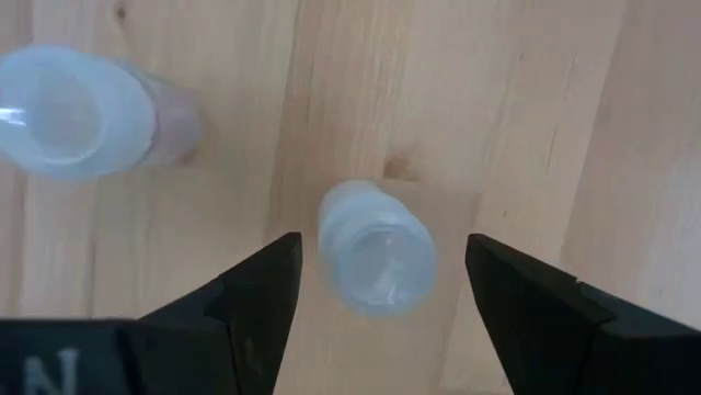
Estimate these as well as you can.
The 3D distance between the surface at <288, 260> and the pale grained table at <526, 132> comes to 12.8 centimetres.
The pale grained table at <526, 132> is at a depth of 16.5 centimetres.
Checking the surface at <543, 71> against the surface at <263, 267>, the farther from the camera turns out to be the surface at <543, 71>.
